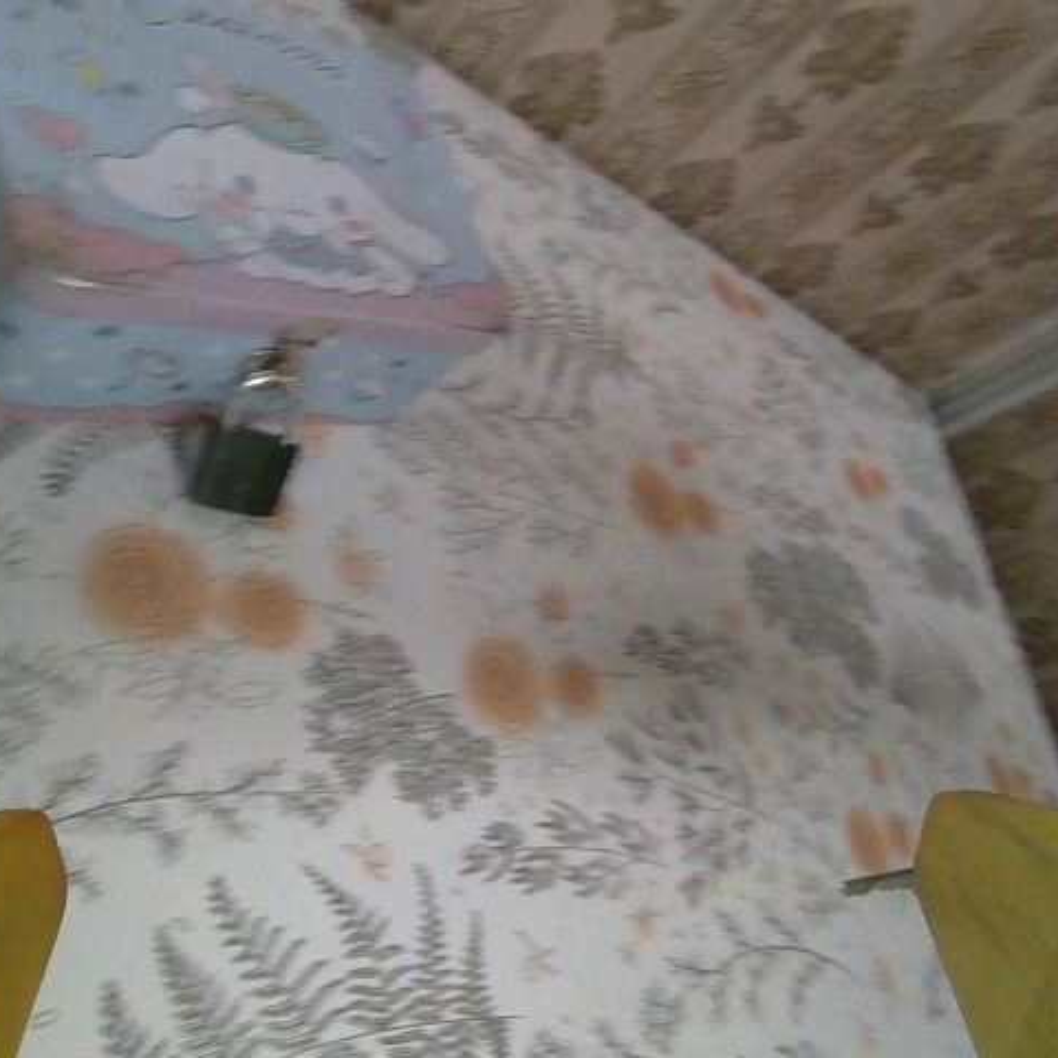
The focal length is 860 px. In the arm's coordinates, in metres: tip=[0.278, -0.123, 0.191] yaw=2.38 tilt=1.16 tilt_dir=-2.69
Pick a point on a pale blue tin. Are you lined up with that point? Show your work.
Pale blue tin: at (201, 199)
Going straight down, the gripper lands at: (36, 981)
Offset right in the image ≈ -0.026 m (measured parallel to the ground, though from here the point appears right of the landing spot)
Offset up in the image ≈ 0.197 m
Image right, in the arm's axes = (cos(yaw), sin(yaw)) = (cos(2.38), sin(2.38)) = (-0.724, 0.690)
Image up, in the arm's axes = (-sin(yaw), cos(yaw)) = (-0.690, -0.724)
Move = offset right × image right + offset up × image up = -0.026 × (-0.724, 0.690) + 0.197 × (-0.690, -0.724) = (-0.117, -0.161) m
Target = tip + move = (0.278, -0.123) + (-0.117, -0.161) = (0.161, -0.284) m
Length of the move = √((-0.117)² + (-0.161)²) = 0.199 m
Lined up (within 0.02 m)? 0.199 ≥ 0.02, so no
